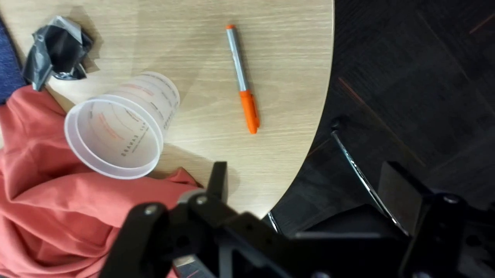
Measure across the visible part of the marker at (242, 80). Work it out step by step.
Physical size ~ 13.7 cm
Edge pixels: (229, 25), (255, 133)
Size in pixels = sqrt((255 - 229)**2 + (133 - 25)**2) = 111 px
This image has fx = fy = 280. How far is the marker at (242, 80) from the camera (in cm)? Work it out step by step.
Distance from the camera = focal length * physical size / size in pixels = 280 * 13.7 / 111 = 34.6 cm
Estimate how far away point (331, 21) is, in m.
0.305
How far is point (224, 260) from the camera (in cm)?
9.7
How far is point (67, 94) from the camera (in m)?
0.370
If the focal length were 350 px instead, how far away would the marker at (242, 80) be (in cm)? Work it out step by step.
Distance from the camera = focal length * physical size / size in pixels = 350 * 13.7 / 111 = 43.2 cm
